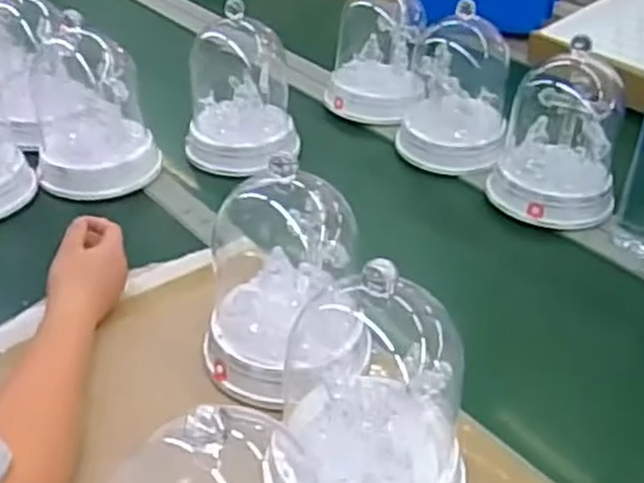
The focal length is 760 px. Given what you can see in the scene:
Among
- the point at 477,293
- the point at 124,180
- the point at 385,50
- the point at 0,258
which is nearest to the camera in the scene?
the point at 0,258

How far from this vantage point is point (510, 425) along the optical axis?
1.107m

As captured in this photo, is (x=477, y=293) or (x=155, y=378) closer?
(x=155, y=378)

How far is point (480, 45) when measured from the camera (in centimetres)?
98.9

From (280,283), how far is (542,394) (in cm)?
51.6

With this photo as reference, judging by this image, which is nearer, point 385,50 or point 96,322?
point 96,322

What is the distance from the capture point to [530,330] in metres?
1.025

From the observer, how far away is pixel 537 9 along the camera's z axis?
1365 mm

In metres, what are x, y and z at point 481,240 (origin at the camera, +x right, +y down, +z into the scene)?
(0.215, -0.001, 1.023)

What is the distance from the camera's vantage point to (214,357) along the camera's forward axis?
68.6 centimetres

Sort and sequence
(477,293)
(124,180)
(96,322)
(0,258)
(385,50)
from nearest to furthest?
(96,322)
(0,258)
(124,180)
(477,293)
(385,50)

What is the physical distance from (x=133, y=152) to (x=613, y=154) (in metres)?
0.596

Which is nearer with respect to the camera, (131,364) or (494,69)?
(131,364)

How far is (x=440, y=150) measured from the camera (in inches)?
39.63

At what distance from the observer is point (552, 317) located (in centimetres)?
99.1

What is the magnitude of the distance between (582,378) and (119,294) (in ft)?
1.998

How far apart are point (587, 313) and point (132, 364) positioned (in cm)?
55.7

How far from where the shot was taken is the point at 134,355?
0.720 metres

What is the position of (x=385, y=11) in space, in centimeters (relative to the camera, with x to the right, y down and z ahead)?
(9.4, -34.1, 113.1)

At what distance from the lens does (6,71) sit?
1027 millimetres

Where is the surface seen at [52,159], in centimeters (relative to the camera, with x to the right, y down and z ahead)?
(-34.5, -10.5, 98.1)

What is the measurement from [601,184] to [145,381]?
0.589 meters

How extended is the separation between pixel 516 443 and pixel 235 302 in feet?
1.912
